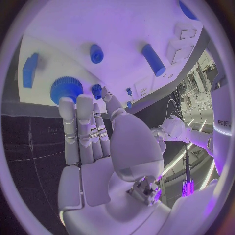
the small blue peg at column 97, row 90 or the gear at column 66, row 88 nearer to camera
The gear.
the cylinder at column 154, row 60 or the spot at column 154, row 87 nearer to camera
The cylinder at column 154, row 60.
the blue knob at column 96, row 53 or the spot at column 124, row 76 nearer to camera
The blue knob at column 96, row 53.
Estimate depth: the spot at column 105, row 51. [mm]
62 mm.
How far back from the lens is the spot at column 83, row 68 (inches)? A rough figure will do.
3 in.
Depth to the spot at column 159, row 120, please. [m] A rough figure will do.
0.64 m.
